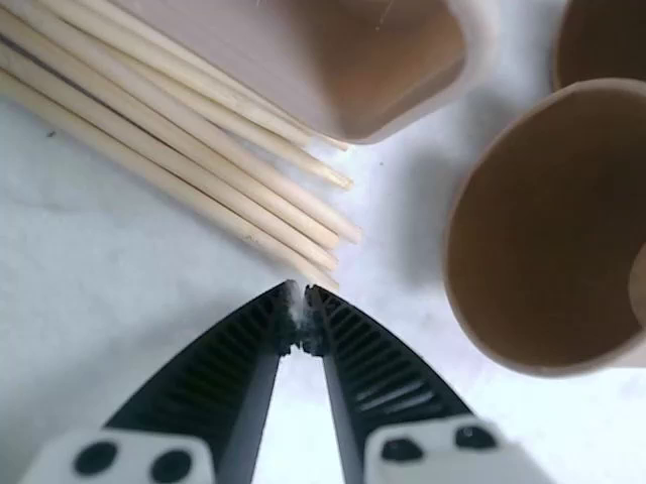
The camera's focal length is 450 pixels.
Input: When you look at this photo, can you tell me which of the two, the spot at pixel (164, 341) or the spot at pixel (230, 336), is positioned farther away from the camera that took it?
A. the spot at pixel (230, 336)
B. the spot at pixel (164, 341)
Output: B. the spot at pixel (164, 341)
Input: How far does the spot at pixel (102, 197) lie from the point of view of this shot?
Output: 6 inches
Input: Depth to the spot at pixel (16, 251), please.
A. 5 inches
B. 3 inches
C. 1 inch
D. 2 inches
Output: A. 5 inches
Input: what depth is the spot at pixel (351, 39) at
A. 3 inches
B. 6 inches
Output: B. 6 inches
Input: How far from the camera would you say the spot at pixel (90, 135) is?
A. 3 inches
B. 5 inches
Output: B. 5 inches
Input: Taking depth into account, what's the distance between the spot at pixel (90, 135) and the spot at pixel (164, 341)?
A. 3 inches
B. 1 inch
Output: A. 3 inches
Input: The spot at pixel (562, 249) and the spot at pixel (230, 336): distance?
A. 5 inches
B. 2 inches
Output: A. 5 inches
Input: Say whether the spot at pixel (562, 249) is located less than 5 inches from the camera that shot this.
A. Yes
B. No
Output: B. No
